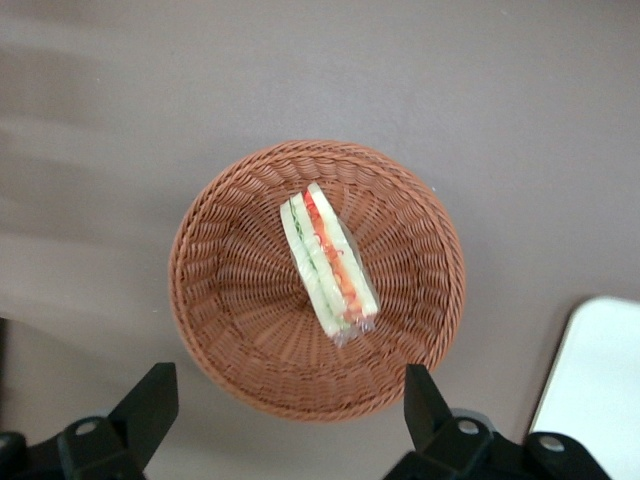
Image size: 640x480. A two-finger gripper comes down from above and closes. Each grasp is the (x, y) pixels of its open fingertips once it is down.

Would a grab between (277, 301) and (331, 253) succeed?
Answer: No

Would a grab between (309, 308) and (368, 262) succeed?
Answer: Yes

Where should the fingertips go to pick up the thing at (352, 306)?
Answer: [[295, 306], [379, 258]]

